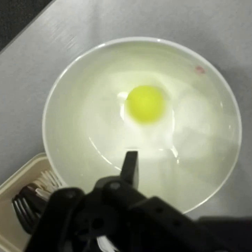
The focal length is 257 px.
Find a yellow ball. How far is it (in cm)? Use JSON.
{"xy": [145, 104], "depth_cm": 25.0}
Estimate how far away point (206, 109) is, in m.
0.260
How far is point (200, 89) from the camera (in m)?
0.249
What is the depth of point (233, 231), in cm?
9.0
